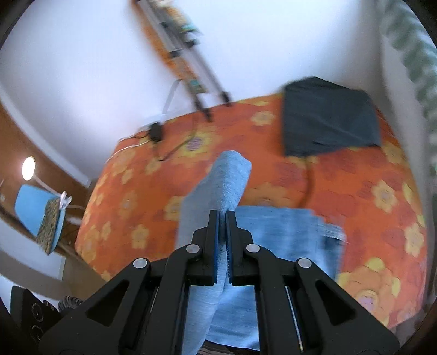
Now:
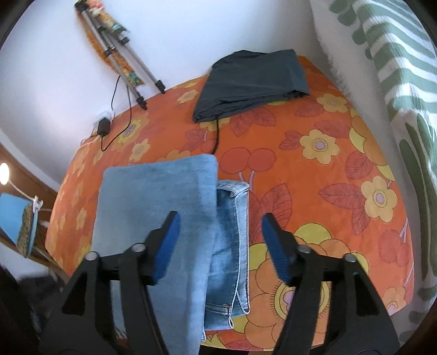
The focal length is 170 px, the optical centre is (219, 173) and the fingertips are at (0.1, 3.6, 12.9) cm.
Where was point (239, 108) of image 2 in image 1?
[326, 149]
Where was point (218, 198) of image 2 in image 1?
[328, 243]
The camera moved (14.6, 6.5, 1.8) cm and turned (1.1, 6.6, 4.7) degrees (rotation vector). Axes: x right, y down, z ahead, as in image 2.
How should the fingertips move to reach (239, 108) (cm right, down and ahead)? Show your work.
Same point in image 1: (326, 149)
Lens distortion: too large to triangulate
Depth ≈ 30.9 cm
Right of the camera ≈ 3.9 cm
Down from the camera ≈ -12.5 cm
From the fingertips = (right, down, depth) - fingertips = (3.9, -12.5, 30.9) - (0.1, 3.6, 12.9) = (3.8, -16.1, 18.0) cm
Is that point where the fingertips would close? no
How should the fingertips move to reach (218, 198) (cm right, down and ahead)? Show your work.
Same point in image 1: (328, 243)
Lens distortion: too large to triangulate
Depth ≈ 19.2 cm
Right of the camera = (x - centre x) · depth / focal length = (218 - 219) · 19.2 / 170 = -0.1 cm
Down from the camera = (y - centre y) · depth / focal length = (198 - 173) · 19.2 / 170 = 2.8 cm
From the fingertips = (right, down, depth) - fingertips = (-0.1, 2.8, 19.2) - (0.1, 3.6, 12.9) = (-0.2, -0.8, 6.3) cm
Is that point where the fingertips would close? no
